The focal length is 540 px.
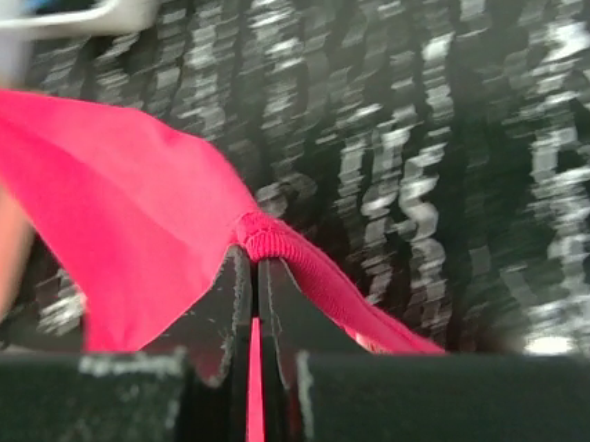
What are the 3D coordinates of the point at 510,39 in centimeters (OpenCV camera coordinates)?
(21.9, -18.5, 55.1)

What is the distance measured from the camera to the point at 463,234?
0.527 metres

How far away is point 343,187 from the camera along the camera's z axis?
58.8 centimetres

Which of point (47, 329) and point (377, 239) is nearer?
point (377, 239)

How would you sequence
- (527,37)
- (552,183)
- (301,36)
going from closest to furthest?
1. (552,183)
2. (527,37)
3. (301,36)

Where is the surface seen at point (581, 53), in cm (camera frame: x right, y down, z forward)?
(27.3, -16.1, 52.2)

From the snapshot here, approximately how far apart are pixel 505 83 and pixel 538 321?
0.759 feet

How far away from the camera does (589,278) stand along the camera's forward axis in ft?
1.567

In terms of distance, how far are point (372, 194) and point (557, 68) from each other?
21.4cm

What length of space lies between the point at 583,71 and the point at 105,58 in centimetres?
63.3

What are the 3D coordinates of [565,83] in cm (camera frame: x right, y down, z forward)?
(25.7, -13.1, 52.1)

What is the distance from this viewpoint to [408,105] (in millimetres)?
579

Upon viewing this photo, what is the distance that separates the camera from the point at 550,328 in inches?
18.95

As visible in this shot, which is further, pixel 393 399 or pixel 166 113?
pixel 166 113

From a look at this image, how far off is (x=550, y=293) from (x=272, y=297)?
1.460 feet

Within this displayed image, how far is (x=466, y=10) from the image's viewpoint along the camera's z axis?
57.8 cm

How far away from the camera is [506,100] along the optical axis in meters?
0.539

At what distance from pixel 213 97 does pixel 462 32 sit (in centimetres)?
30.8

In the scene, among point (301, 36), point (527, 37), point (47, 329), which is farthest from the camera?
point (47, 329)

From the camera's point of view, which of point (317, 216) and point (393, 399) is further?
point (317, 216)

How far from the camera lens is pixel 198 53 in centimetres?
71.8

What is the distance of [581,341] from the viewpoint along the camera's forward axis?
1.543 ft

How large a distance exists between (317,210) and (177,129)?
23.5 centimetres
